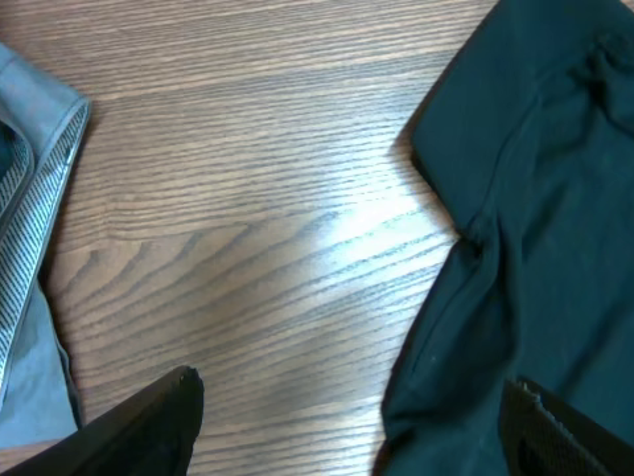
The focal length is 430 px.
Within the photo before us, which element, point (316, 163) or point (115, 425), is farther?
point (316, 163)

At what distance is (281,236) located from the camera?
27.2 centimetres

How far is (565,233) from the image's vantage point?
0.272m

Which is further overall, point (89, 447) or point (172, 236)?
point (172, 236)

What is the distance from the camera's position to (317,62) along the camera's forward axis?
276 mm

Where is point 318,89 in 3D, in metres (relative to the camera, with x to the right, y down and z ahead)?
(0.002, -0.095, 0.275)

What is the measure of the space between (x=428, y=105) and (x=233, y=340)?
0.620 ft

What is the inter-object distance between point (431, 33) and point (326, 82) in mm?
77

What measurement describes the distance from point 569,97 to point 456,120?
88 millimetres

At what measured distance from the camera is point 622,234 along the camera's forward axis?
0.272m

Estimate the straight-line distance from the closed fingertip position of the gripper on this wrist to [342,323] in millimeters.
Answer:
177

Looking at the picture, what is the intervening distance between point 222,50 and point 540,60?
20.8 centimetres

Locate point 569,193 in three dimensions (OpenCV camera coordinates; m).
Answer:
(0.169, -0.030, 0.272)

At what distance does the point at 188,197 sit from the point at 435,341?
0.179 m

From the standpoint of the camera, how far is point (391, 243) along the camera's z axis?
27.2 centimetres

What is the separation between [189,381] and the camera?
0.095 metres

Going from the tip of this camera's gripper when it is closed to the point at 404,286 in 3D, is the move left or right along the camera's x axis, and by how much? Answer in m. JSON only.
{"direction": "right", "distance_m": 0.049}

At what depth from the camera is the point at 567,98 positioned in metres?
0.275

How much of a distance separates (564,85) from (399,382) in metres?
0.227

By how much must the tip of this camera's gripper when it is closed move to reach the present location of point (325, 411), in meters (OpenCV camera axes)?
(-0.002, 0.075, 0.174)

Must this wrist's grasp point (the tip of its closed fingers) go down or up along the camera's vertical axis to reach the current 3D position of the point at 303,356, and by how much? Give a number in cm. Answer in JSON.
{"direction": "down", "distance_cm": 4.0}

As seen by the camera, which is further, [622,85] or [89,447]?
[622,85]

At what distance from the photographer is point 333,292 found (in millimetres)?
271

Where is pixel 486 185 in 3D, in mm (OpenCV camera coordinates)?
(108, -33, 265)

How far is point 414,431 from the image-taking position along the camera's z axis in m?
0.267
